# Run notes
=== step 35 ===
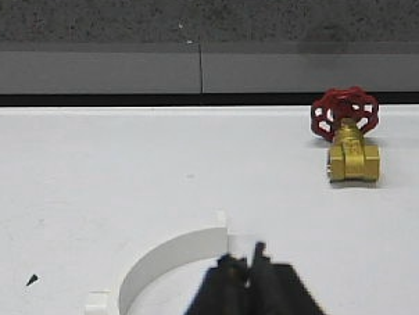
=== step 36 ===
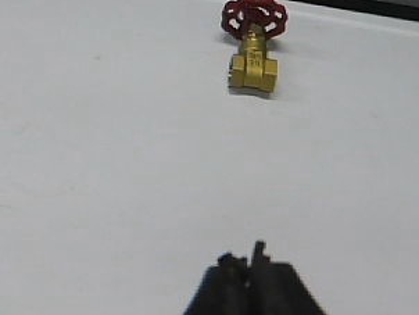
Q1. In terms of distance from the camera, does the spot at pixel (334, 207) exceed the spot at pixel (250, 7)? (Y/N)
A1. N

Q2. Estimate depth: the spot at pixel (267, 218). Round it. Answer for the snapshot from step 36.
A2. The camera is 17 inches from the spot at pixel (267, 218).

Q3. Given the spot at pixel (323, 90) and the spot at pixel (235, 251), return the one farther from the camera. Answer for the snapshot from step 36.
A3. My answer is the spot at pixel (323, 90).

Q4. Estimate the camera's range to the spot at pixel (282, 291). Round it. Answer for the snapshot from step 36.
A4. It's roughly 4 inches from the lens.

